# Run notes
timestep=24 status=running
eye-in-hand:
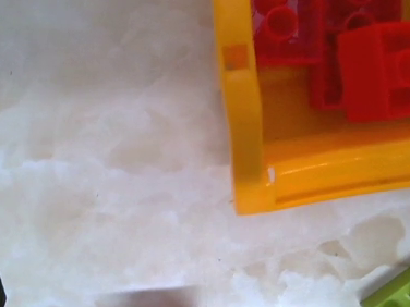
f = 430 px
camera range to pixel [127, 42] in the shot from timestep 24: 18.9 cm.
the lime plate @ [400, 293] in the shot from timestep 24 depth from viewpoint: 19.3 cm.
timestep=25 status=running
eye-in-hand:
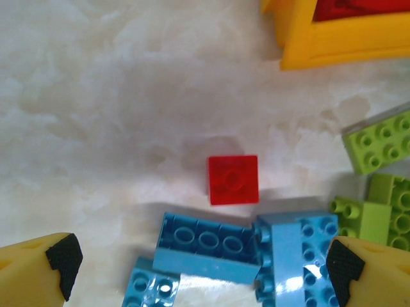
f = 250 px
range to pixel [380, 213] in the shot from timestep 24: 20.0 cm.
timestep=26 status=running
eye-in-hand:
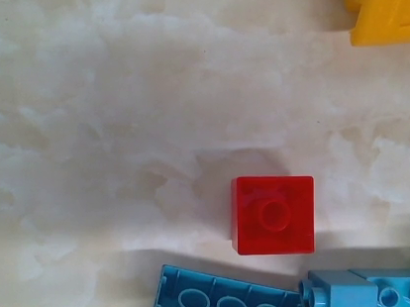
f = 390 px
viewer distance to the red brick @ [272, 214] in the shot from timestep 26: 15.9 cm.
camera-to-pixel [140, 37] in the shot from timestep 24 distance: 18.9 cm.
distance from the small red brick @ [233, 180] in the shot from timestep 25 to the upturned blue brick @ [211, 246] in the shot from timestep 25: 4.5 cm.
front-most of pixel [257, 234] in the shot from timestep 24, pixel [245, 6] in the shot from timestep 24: Pixel [245, 6] in the shot from timestep 24.
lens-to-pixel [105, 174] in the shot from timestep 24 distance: 19.5 cm.
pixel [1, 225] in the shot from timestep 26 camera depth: 17.2 cm.
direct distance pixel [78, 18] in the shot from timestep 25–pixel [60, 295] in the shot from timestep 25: 17.7 cm.
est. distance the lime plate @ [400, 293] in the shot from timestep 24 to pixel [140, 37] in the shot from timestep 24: 16.2 cm.
